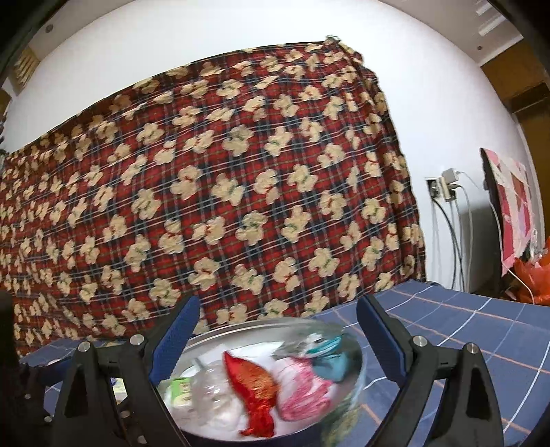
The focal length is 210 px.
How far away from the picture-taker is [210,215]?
17.97 inches

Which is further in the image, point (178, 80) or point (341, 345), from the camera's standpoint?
point (178, 80)

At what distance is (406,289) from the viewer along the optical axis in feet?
1.570

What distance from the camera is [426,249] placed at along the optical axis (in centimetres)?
58.1

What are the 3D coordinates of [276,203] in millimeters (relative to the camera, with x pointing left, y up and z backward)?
(2, 80, -496)

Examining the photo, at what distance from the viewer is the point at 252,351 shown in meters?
0.334

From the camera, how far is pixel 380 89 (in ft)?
1.633

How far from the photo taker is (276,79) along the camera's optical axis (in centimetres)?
47.5

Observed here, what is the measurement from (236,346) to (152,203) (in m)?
0.356

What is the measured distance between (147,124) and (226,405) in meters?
0.631

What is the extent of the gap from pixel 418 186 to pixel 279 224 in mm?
499

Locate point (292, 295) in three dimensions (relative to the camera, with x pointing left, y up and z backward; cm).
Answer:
(-3.6, -14.2, -49.9)

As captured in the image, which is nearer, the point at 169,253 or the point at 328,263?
the point at 169,253

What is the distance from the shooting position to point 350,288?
1.706 ft

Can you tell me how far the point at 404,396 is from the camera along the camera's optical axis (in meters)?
0.040

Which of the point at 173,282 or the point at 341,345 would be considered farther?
the point at 173,282

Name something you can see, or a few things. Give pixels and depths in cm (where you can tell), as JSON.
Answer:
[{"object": "orange bag", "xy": [532, 278]}, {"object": "red pouch", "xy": [251, 381], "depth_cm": 18.7}, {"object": "tin", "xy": [357, 347]}]

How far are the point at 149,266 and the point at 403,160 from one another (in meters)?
0.744
